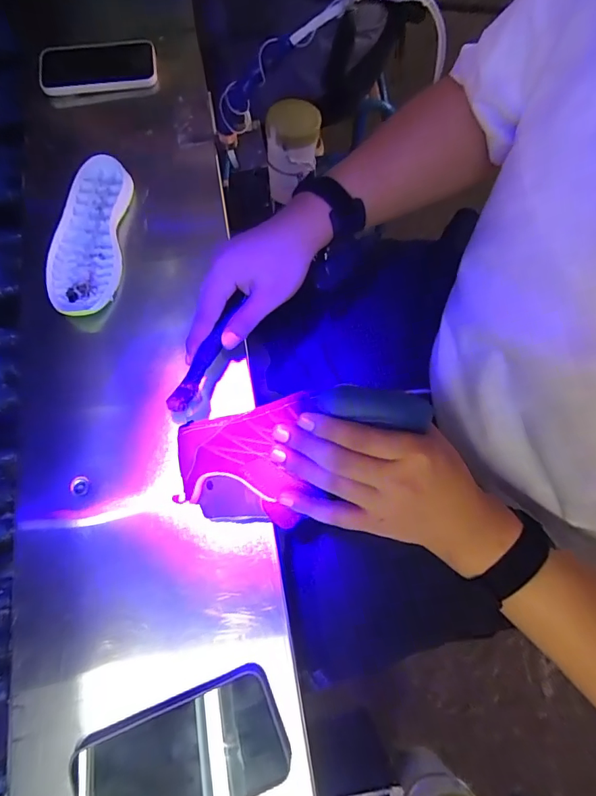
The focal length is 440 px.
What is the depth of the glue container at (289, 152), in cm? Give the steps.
Edge pixels: (286, 99), (286, 204)
Actual size ≈ 15.5 cm
Size in pixels = 204 - 99 = 105 px
Depth = focal length * actual size / size in pixels = 440 * 15.5 / 105 = 65.0 cm
